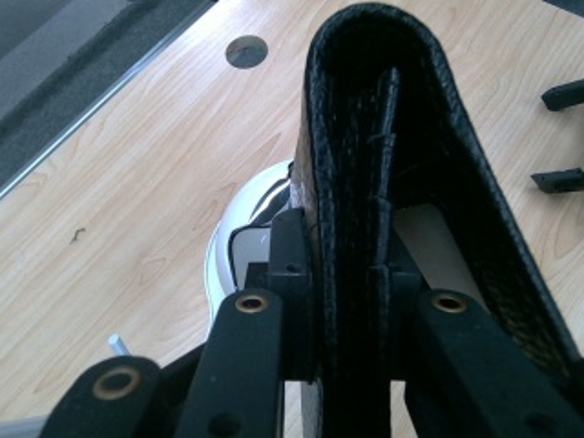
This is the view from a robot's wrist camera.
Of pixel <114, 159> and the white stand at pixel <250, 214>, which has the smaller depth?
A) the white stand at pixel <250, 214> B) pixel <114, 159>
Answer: A
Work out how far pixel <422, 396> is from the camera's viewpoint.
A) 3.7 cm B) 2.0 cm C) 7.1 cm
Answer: C
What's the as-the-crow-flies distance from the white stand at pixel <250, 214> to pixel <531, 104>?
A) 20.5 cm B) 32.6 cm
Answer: B
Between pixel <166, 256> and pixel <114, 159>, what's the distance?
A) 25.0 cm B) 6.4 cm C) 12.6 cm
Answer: C
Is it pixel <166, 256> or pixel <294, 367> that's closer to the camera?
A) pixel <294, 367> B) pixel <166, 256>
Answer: A
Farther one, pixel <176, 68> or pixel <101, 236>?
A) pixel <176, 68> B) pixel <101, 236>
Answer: A
